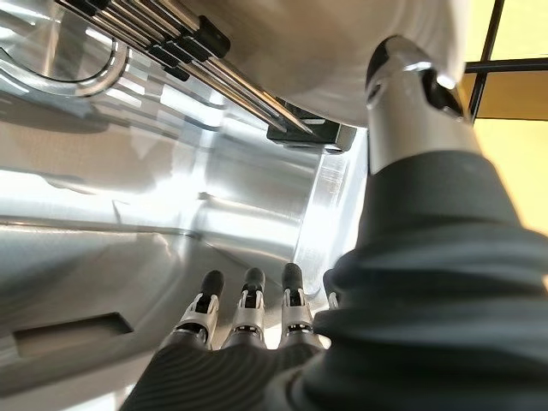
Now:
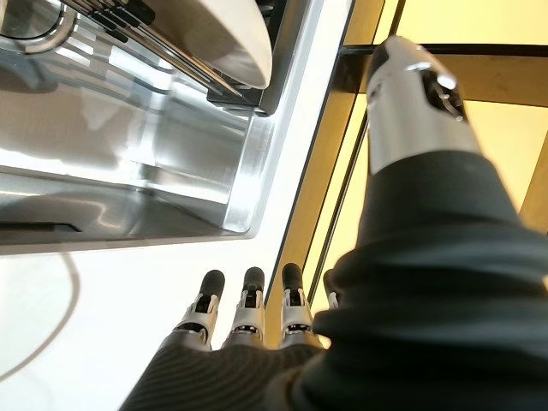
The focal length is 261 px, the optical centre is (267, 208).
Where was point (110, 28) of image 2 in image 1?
[169, 65]
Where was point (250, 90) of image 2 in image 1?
[324, 124]
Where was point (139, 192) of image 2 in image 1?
[186, 236]
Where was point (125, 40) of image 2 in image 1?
[185, 78]
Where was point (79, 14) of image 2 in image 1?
[131, 53]
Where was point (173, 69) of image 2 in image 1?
[226, 105]
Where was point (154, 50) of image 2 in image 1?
[218, 87]
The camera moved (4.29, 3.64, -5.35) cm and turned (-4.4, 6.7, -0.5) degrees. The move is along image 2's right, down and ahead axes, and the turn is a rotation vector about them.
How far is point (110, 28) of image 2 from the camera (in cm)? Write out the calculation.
Match in image 1: (169, 65)
Lens distortion: small
With the camera's turn undone = (169, 65) rotated by (4.4, -6.7, 0.5) degrees = (128, 28)
Parallax in x = 128 - 110 = 18 px
Pixels from centre = 128 - 267 = -139 px
Depth = (focal length × move right - pixels from centre × move ahead) / parallax = (261 × 4.29 - (-139) × (-5.35)) / 18 = (1119.69 - 743.65) / 18 = 376.04 / 18 = 20.9 cm
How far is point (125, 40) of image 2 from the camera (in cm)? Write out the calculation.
Match in image 1: (185, 78)
Lens distortion: small
With the camera's turn undone = (185, 78) rotated by (4.4, -6.7, 0.5) degrees = (147, 44)
Parallax in x = 147 - 125 = 22 px
Pixels from centre = 147 - 267 = -120 px
Depth = (focal length × move right - pixels from centre × move ahead) / parallax = (261 × 4.29 - (-120) × (-5.35)) / 22 = (1119.69 - 642) / 22 = 477.69 / 22 = 21.7 cm
